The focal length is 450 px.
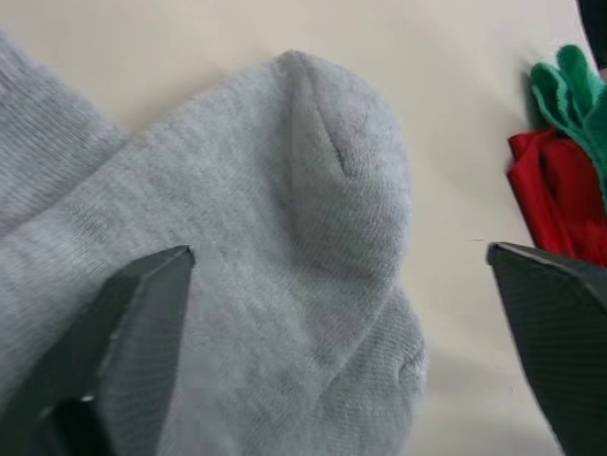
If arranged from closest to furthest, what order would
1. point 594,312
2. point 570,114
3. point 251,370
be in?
point 594,312 < point 251,370 < point 570,114

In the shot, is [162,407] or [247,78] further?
[247,78]

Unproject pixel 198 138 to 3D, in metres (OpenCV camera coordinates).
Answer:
(-0.025, -0.021, 0.107)

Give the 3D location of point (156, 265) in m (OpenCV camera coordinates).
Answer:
(-0.027, 0.007, 0.083)

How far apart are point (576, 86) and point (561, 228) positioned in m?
0.101

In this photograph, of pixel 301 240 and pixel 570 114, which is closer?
pixel 301 240

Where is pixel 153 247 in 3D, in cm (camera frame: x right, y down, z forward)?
(-3.1, 0.4, 9.2)

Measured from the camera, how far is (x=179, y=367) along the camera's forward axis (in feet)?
0.298

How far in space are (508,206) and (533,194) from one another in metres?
0.023

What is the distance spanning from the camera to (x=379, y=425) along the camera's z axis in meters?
0.118

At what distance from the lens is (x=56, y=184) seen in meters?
0.088

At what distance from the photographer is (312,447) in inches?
4.20

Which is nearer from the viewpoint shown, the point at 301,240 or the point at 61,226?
the point at 61,226

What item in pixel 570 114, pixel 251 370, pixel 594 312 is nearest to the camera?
pixel 594 312

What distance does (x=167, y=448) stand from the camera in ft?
0.278

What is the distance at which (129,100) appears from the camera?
0.323 feet

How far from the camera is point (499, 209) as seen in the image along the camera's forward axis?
217 mm

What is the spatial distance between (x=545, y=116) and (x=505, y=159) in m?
0.062

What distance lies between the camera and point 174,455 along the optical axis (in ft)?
0.279

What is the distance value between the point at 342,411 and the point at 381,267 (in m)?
0.037

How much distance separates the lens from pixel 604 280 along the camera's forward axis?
0.072 m

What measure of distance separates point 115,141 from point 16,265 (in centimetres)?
3.3
